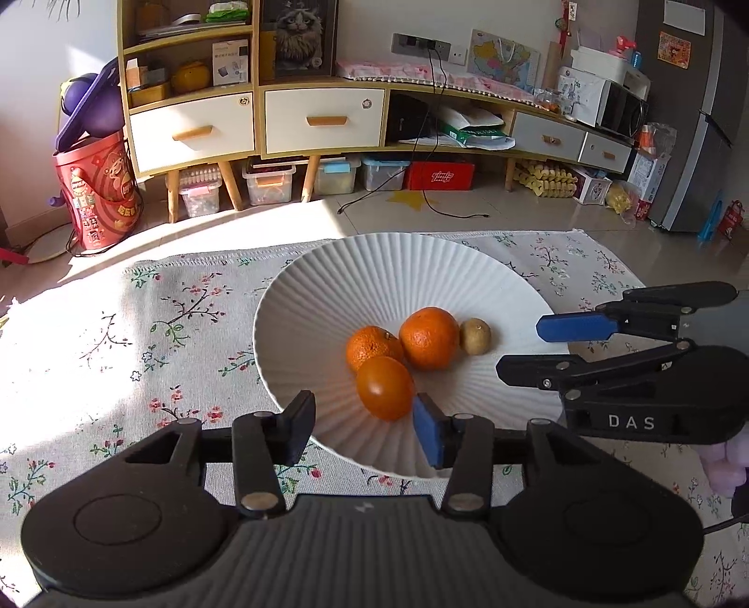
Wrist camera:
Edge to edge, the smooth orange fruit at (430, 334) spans 38mm.
